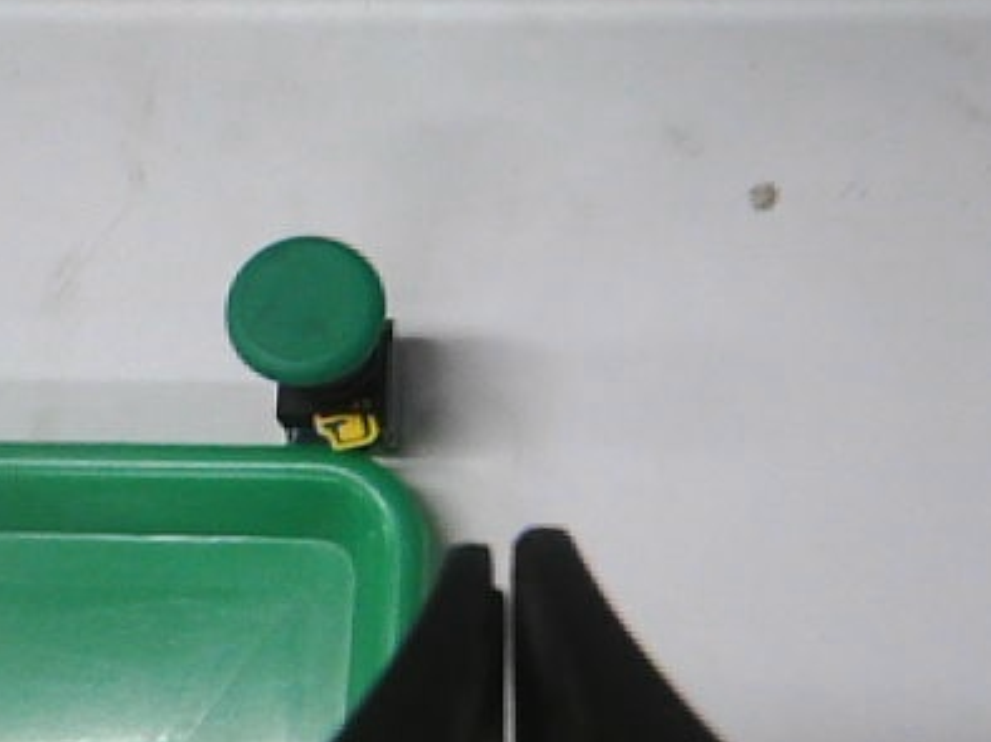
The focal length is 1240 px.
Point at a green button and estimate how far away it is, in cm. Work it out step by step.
Pixel: (305, 315)
Edge pixels: (227, 311), (383, 311)
Size in the image = 383 - 227 = 156 px
Real size ≈ 3.7 cm
Distance from the camera = focal length · real size / size in the image = 1240 · 3.7 / 156 = 29.4 cm
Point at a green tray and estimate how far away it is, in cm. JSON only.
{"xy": [8, 680], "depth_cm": 33.3}
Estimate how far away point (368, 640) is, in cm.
32.3
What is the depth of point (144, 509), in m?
0.340
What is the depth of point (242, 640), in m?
0.336
